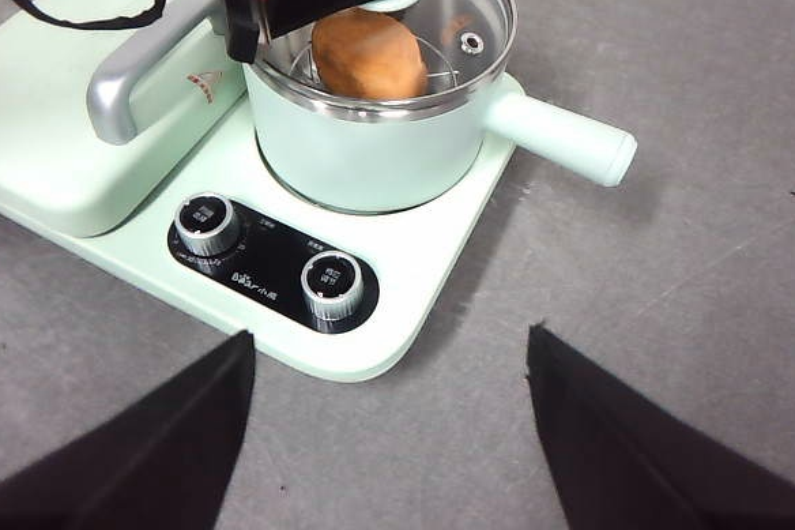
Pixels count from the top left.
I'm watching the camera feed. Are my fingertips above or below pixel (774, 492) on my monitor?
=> above
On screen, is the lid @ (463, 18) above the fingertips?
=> yes
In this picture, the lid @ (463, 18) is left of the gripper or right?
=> right
